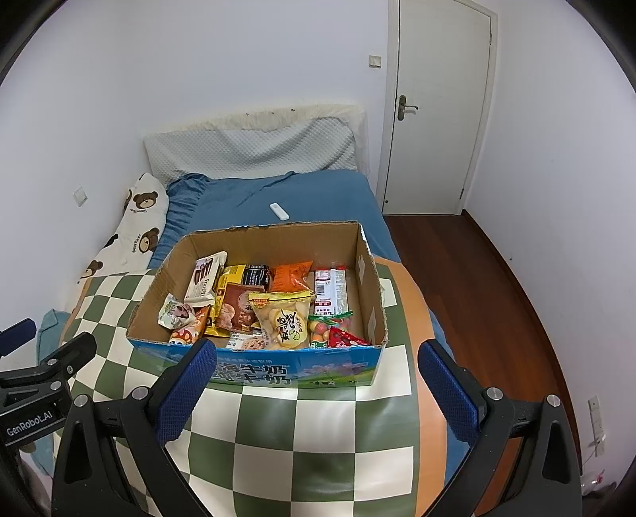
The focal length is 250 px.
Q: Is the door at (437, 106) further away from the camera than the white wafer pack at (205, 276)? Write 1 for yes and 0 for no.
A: 1
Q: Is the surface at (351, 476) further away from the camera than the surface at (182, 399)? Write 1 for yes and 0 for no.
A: 1
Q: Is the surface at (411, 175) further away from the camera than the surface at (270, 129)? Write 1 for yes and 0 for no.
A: 1
